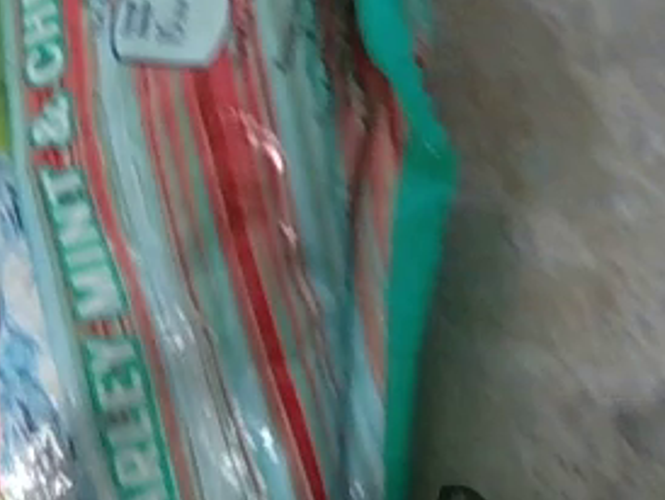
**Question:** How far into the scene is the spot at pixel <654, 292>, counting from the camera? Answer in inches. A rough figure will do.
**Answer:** 3

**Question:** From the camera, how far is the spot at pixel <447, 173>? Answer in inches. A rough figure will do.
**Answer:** 3

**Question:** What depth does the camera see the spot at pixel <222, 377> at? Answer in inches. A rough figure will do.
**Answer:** 3

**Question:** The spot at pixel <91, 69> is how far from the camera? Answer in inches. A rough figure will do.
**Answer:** 4

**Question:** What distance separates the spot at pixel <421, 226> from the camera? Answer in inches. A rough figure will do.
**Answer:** 3

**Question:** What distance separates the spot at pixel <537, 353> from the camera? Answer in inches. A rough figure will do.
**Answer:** 4

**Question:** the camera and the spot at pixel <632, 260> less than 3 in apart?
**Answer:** no

